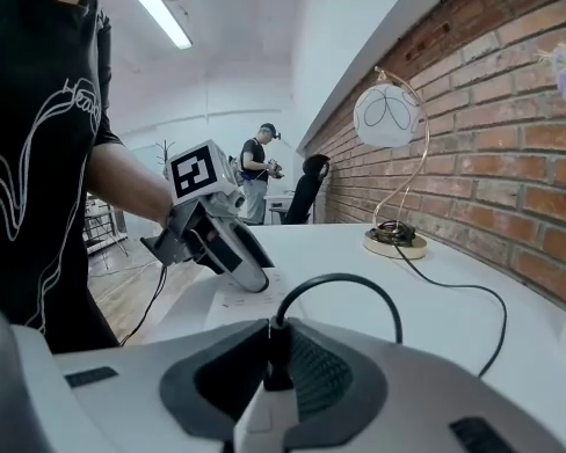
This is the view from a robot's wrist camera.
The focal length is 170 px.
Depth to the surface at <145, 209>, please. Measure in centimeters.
Around 22.0 cm.
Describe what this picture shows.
A person holds a gripper device bearing a black-and-white square marker over a white table with a lamp beside a brick wall, while another person in a cap stands in the background.
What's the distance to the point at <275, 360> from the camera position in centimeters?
The depth is 9.5 cm.
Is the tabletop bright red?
No, the tabletop is white.
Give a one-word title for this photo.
Workspace
